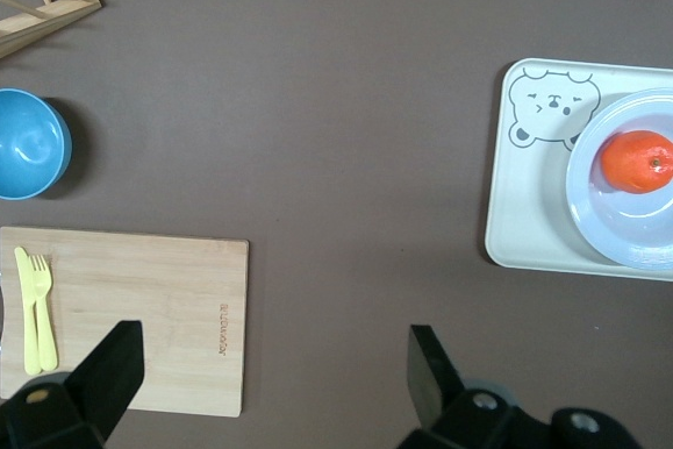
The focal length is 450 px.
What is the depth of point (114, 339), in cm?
13.6
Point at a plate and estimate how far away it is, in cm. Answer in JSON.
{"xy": [628, 226], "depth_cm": 57.5}
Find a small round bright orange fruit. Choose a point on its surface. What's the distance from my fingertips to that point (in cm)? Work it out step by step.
Where the fingertips would meet: at (276, 349), depth ≈ 16.4 cm
Small round bright orange fruit: at (635, 157), depth ≈ 52.0 cm
Ahead = object depth - fingertip depth = 52.0 - 16.4 = 35.6 cm
Right of the fingertips ≈ 39.5 cm
Down from the fingertips ≈ -8.8 cm
Total distance = sqrt(ahead^2 + right^2 + down^2) = sqrt(35.6^2 + 39.5^2 + (-8.8)^2) = 53.9 cm
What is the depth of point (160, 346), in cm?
59.4
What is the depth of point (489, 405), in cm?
10.4
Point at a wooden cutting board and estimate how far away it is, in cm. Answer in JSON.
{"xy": [183, 285], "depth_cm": 58.7}
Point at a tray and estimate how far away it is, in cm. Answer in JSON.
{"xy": [550, 98], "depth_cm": 57.0}
